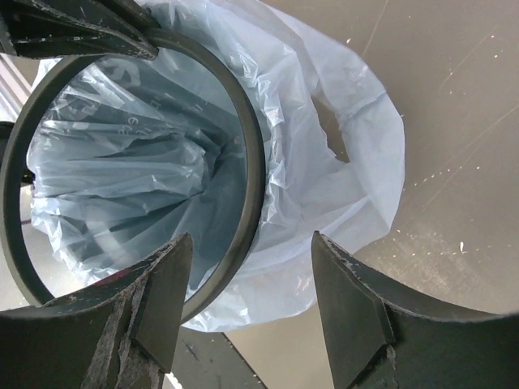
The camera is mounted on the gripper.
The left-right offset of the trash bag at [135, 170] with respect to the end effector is eleven centimetres to the left.
